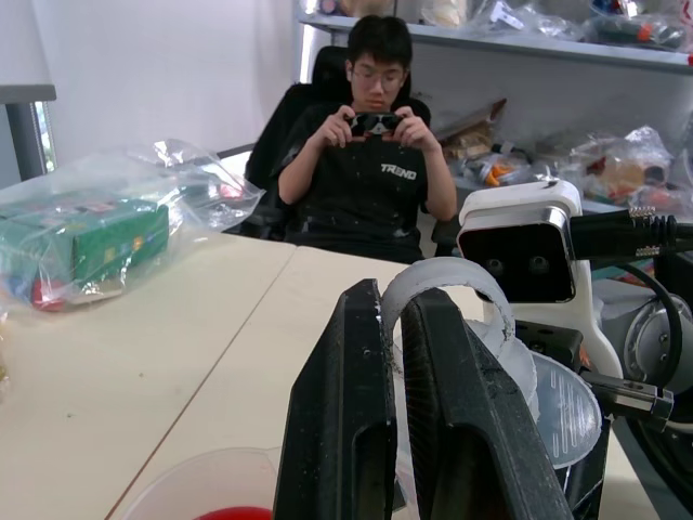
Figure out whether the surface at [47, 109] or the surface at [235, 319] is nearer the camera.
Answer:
I'd say the surface at [235, 319].
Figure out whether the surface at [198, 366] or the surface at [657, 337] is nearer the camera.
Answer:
I'd say the surface at [657, 337].
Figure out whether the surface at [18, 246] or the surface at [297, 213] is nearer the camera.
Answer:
I'd say the surface at [18, 246].
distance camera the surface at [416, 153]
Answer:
Approximately 1106 millimeters.
